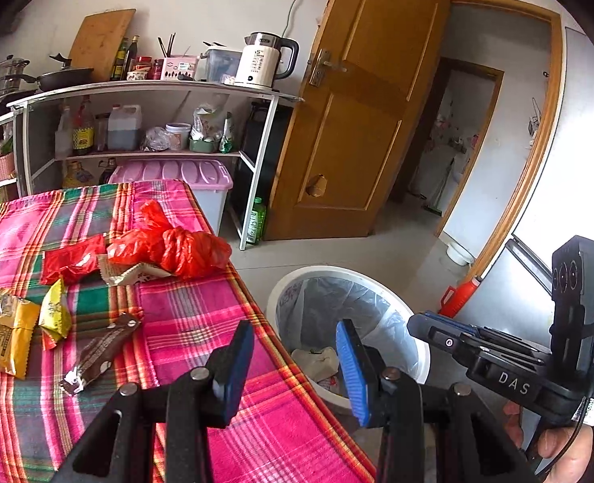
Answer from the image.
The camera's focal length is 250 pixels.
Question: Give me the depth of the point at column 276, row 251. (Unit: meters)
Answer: 1.24 m

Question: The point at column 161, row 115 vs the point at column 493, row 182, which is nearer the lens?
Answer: the point at column 161, row 115

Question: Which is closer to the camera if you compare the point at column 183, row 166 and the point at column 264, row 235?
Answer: the point at column 183, row 166

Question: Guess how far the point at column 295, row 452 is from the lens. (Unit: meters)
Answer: 0.12 m

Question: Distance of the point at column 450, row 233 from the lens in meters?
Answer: 2.15 m

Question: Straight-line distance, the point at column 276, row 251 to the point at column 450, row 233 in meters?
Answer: 1.90 m

